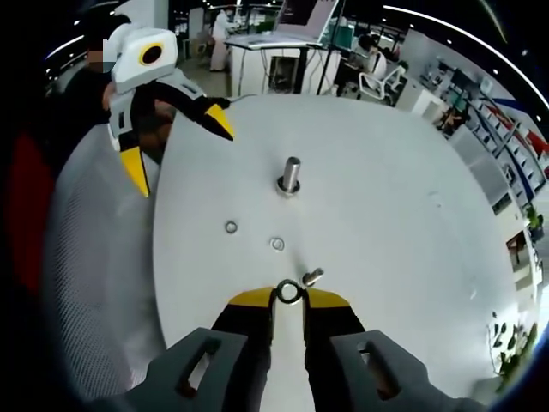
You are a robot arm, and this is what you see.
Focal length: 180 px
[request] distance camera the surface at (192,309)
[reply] Roughly 17.9 centimetres from the viewpoint.
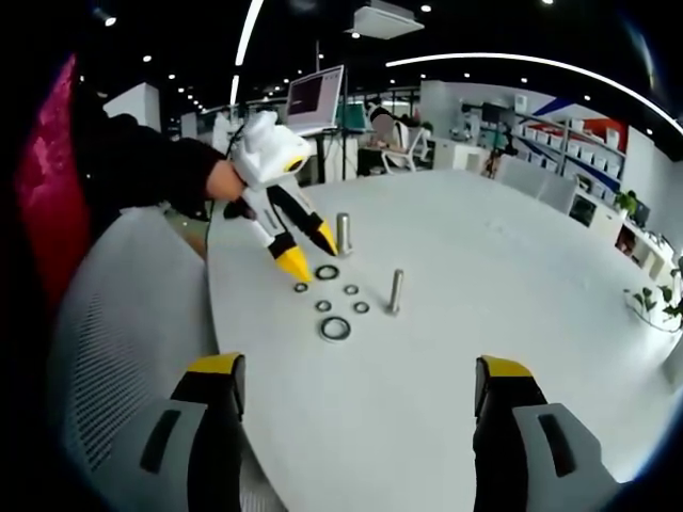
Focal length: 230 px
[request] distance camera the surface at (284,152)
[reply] Roughly 21.0 centimetres from the viewpoint.
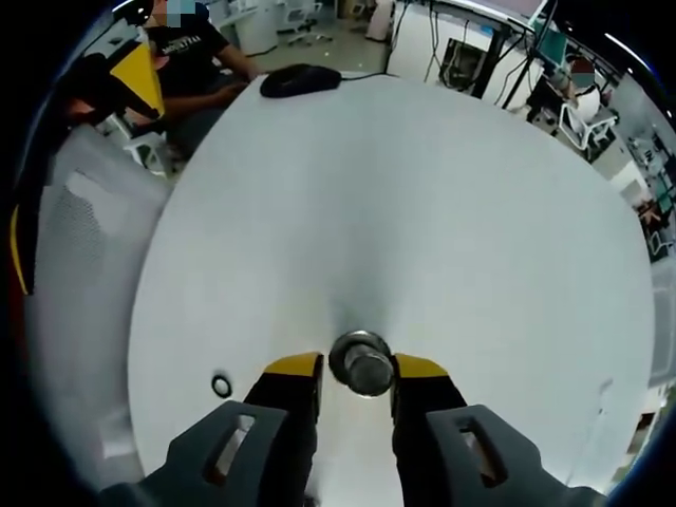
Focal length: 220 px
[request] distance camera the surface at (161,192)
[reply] Roughly 17.4 centimetres from the viewpoint.
